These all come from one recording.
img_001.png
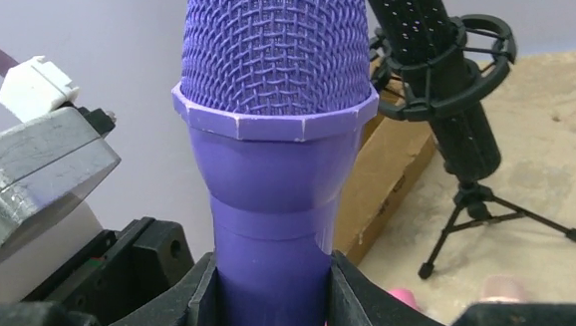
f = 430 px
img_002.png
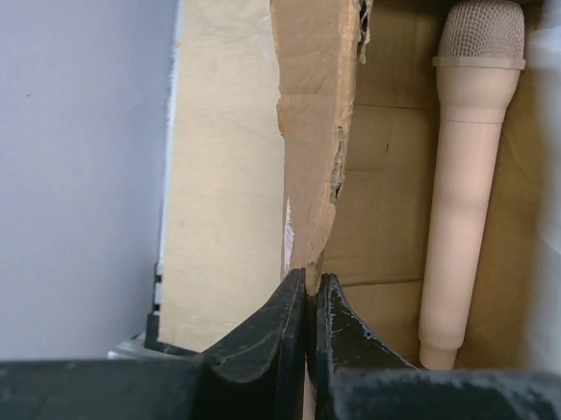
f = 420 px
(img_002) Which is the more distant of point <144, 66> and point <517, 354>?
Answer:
Point <144, 66>.
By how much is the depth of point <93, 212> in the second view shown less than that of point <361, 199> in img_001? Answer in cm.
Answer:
18 centimeters.
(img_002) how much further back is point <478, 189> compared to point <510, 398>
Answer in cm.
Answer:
21 centimeters.
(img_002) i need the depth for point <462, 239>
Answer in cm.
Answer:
25 centimeters.
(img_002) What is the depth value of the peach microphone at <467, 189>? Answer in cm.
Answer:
24 centimeters.
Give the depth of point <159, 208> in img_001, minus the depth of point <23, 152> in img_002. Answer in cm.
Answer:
33 centimeters.
